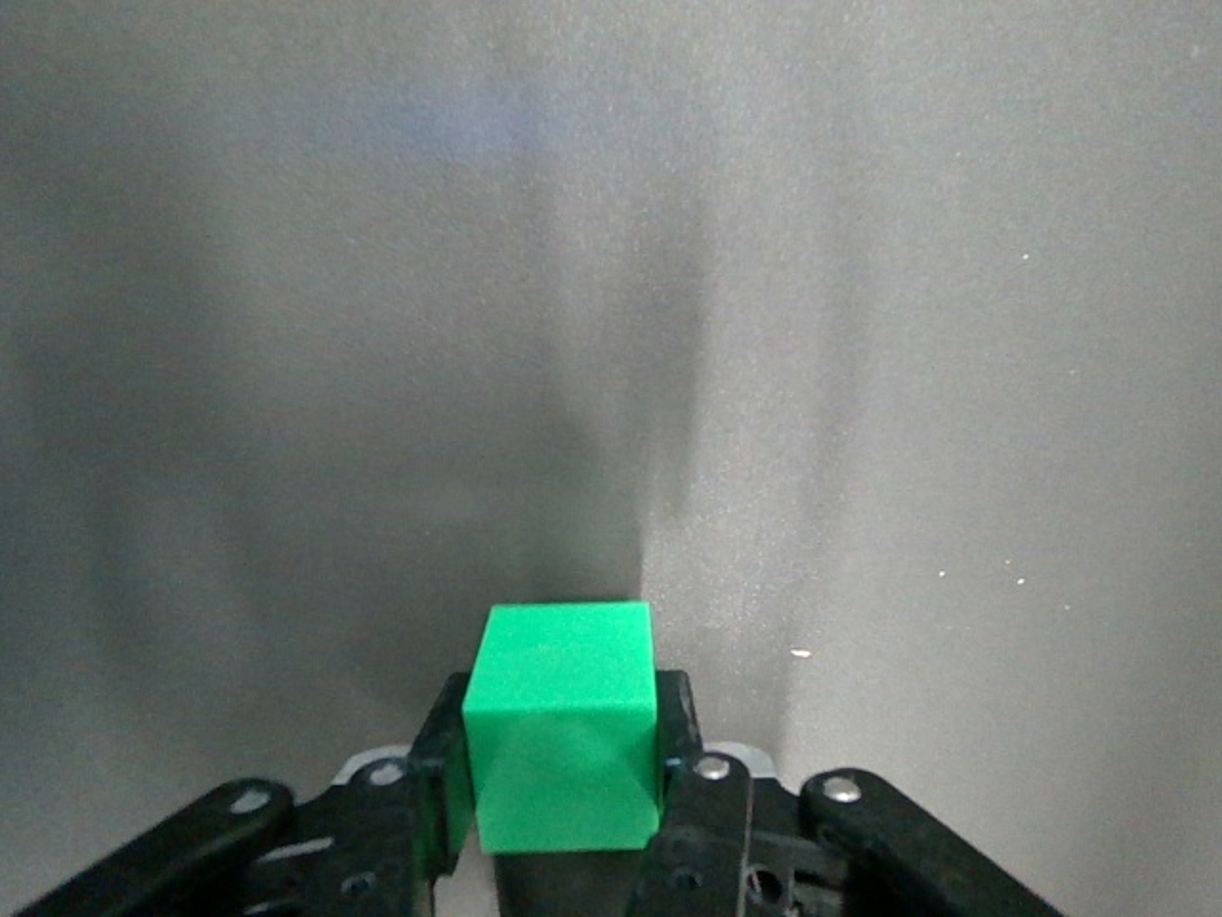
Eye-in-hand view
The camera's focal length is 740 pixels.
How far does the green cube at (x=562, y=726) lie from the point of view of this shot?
Approx. 13.6cm.
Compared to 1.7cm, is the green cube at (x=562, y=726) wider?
Yes.
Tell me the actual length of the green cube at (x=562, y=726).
Approx. 4.9cm.
